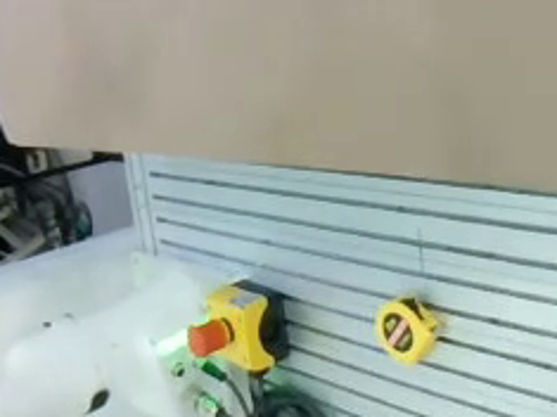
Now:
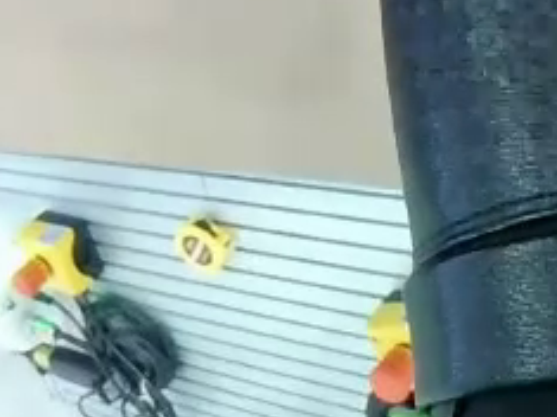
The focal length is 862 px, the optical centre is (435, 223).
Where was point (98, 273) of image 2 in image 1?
[282, 357]
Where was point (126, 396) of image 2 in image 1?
out of view
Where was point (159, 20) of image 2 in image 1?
out of view
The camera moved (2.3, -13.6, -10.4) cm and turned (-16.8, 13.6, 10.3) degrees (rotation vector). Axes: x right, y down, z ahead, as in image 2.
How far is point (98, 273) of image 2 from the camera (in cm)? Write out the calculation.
Match in image 1: (282, 357)
Lens distortion: too large to triangulate
Depth by eye: about 100.0 cm
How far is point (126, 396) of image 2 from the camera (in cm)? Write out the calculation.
Match in image 1: out of view, so can't triangulate
Depth by eye: about 110.5 cm
